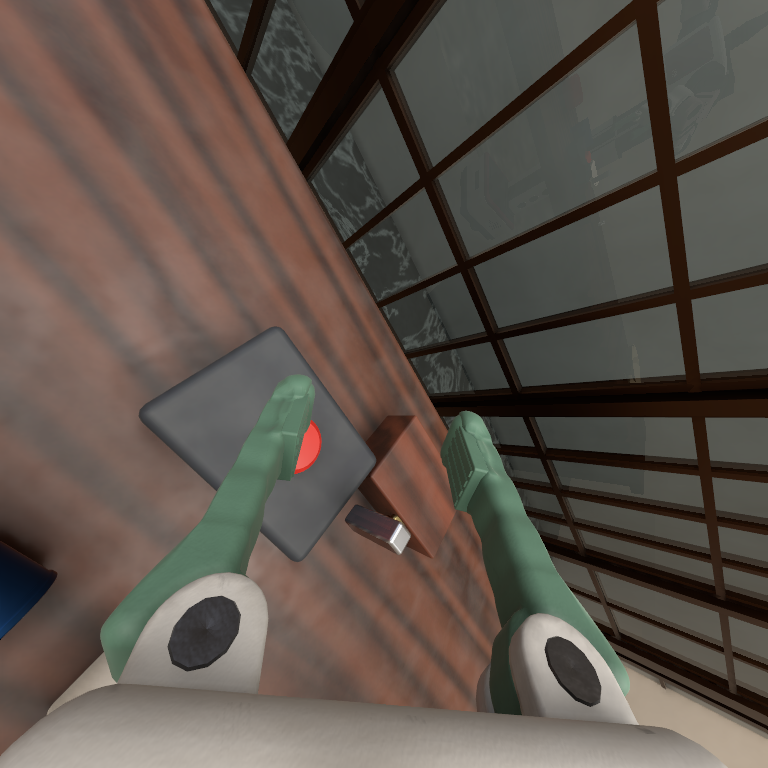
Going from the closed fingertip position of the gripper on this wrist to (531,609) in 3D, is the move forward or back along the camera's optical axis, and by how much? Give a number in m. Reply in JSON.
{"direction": "back", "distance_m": 0.071}

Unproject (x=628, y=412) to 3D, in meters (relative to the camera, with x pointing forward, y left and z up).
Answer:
(0.815, -0.718, -0.084)

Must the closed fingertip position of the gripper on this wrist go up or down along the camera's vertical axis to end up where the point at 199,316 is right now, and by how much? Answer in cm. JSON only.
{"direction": "up", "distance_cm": 7.3}

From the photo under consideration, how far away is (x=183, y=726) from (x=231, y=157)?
0.350 m

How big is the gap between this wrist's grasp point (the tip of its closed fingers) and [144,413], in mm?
141

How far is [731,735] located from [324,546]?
298.5 centimetres

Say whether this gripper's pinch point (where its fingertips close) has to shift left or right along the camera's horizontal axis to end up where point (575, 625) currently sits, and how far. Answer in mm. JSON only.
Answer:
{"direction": "right", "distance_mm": 43}

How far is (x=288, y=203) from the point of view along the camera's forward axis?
0.939ft

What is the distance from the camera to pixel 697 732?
1.611 meters

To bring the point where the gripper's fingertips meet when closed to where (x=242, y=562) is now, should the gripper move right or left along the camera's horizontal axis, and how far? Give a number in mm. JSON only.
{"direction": "left", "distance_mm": 29}

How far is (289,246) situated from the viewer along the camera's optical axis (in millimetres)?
283

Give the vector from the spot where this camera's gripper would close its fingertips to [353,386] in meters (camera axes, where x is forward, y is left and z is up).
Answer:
(0.187, 0.034, 0.015)

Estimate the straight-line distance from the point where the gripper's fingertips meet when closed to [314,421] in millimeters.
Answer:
112

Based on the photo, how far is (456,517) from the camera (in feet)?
1.411

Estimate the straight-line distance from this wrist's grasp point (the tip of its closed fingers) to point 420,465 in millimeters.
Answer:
197

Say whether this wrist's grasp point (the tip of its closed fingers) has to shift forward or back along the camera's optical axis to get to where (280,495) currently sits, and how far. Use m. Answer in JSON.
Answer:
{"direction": "forward", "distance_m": 0.073}

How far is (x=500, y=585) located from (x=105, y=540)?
0.241 meters

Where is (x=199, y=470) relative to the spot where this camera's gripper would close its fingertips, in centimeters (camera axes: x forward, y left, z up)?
(4.3, 11.7, -3.7)

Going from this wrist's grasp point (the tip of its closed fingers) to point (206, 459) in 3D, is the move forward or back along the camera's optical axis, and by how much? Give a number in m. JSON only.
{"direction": "forward", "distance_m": 0.044}

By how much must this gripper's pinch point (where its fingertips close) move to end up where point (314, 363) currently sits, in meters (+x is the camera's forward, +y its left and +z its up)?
(0.156, 0.071, 0.040)
